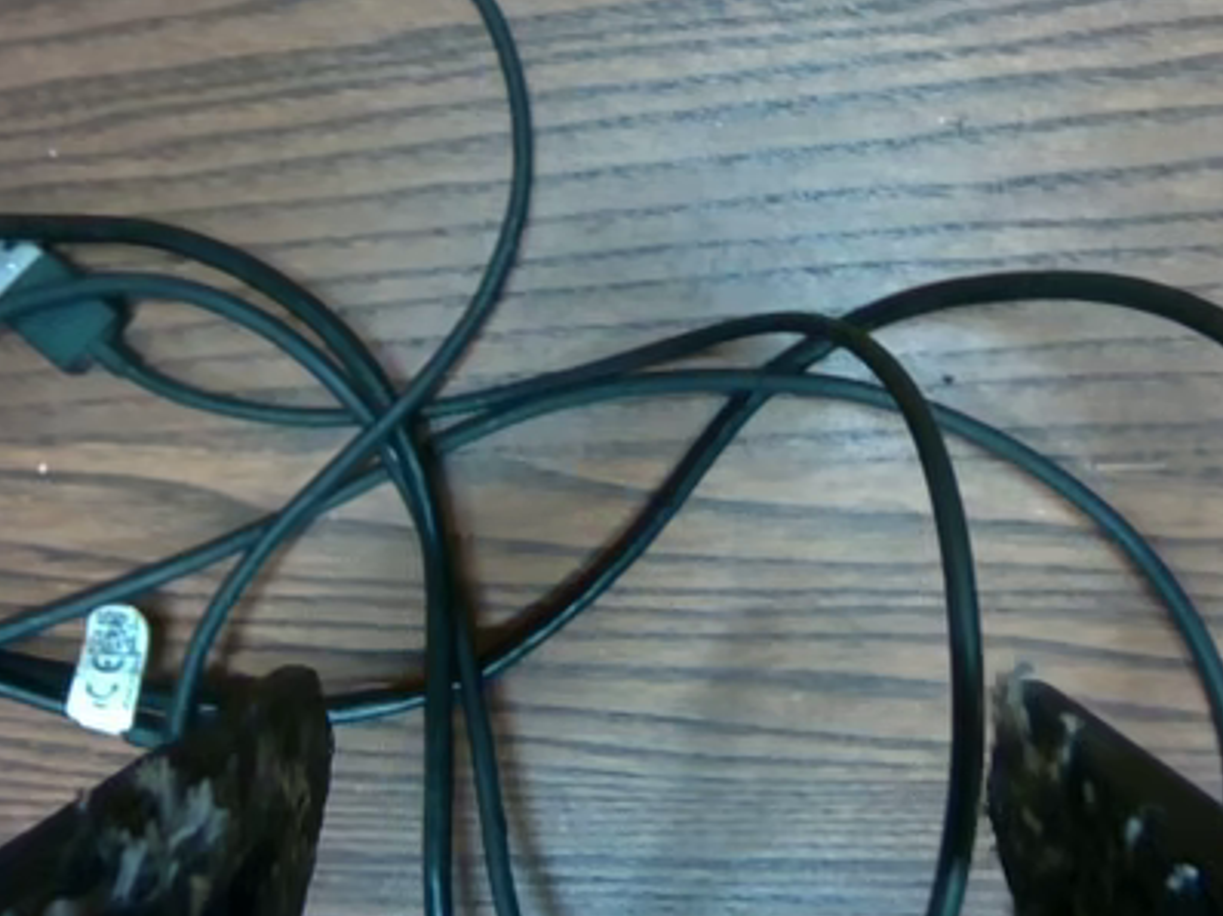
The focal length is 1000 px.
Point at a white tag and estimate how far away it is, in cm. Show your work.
Pixel: (106, 683)
Endpoints: (95, 731), (126, 605)
Apparent span = √((126 − 95)² + (731 − 605)²) = 130 px
Actual span ≈ 2.1 cm
Depth = focal length × actual span ÷ apparent span = 1000 × 2.1 ÷ 130 = 16.2 cm
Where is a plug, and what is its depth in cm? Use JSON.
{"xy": [72, 330], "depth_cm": 17.8}
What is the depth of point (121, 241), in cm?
18.2
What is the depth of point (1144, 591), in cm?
18.5
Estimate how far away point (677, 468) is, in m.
0.184
